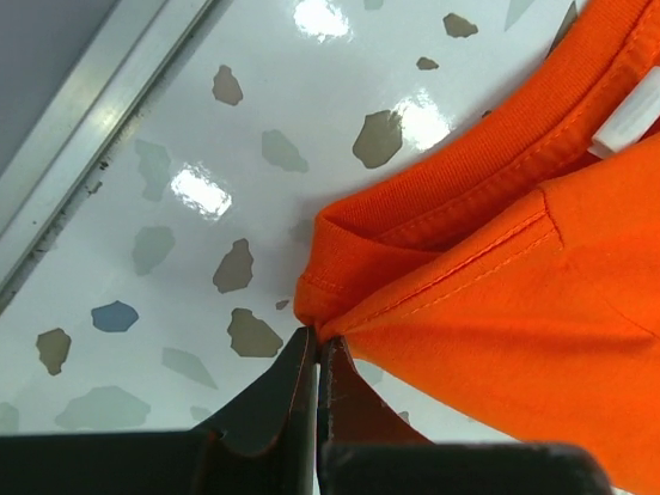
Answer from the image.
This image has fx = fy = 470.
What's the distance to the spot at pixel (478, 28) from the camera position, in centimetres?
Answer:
13.9 centimetres.
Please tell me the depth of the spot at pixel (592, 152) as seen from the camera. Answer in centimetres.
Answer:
Approximately 14.2 centimetres.
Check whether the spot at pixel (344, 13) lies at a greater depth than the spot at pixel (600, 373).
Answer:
no
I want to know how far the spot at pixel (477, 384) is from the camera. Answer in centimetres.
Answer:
The depth is 16.3 centimetres.
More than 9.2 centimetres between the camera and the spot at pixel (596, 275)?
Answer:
yes
